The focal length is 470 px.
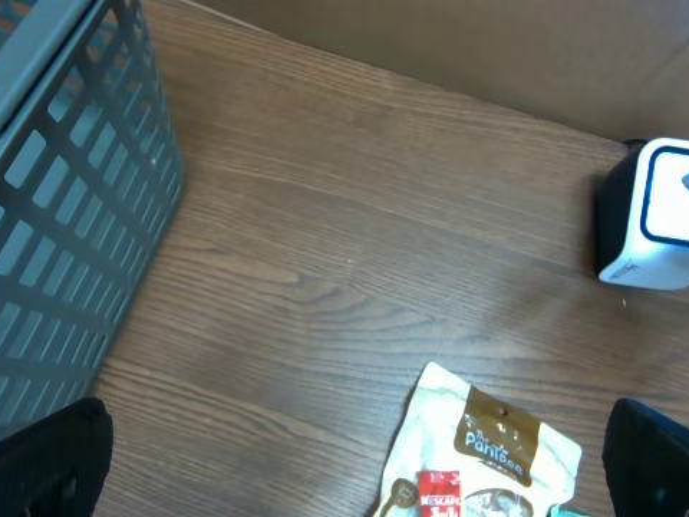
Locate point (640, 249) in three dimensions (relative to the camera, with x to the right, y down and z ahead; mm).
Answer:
(260, -8, 402)

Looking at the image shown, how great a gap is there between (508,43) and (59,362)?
1.519 feet

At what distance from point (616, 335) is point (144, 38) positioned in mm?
460

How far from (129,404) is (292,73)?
0.365 m

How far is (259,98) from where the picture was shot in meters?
0.495

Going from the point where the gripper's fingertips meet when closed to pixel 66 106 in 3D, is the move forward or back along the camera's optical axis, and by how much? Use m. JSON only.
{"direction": "forward", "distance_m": 0.130}

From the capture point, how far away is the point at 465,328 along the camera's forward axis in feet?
1.420

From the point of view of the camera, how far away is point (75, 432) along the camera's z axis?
0.082 m

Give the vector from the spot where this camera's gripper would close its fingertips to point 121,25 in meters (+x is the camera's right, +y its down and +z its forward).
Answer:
(-0.118, -0.156, 0.150)

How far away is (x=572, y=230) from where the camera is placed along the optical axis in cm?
47.0

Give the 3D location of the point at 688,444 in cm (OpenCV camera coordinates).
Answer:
(5.3, 2.9, 7.0)

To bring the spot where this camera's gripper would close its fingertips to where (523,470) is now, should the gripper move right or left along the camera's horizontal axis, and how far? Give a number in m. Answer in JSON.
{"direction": "right", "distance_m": 0.145}

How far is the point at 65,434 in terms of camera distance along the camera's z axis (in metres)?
0.080

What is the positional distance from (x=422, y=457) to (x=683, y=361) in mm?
274

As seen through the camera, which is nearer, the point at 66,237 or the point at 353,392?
the point at 66,237

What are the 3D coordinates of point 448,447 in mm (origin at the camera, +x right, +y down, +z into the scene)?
(85, 154, 376)

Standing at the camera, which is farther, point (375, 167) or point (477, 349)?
point (375, 167)

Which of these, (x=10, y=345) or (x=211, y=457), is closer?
(x=10, y=345)

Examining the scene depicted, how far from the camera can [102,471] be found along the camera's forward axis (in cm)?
9.3

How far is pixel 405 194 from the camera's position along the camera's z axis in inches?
18.53

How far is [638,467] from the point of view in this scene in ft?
0.253

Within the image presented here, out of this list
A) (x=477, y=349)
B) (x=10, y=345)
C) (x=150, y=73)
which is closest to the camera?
(x=10, y=345)

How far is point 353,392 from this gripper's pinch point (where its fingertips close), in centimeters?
32.5

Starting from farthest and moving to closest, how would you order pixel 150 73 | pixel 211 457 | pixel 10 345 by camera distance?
pixel 211 457
pixel 150 73
pixel 10 345

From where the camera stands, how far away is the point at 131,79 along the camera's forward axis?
0.895ft

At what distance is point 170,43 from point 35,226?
0.357m

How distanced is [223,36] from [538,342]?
0.461 meters
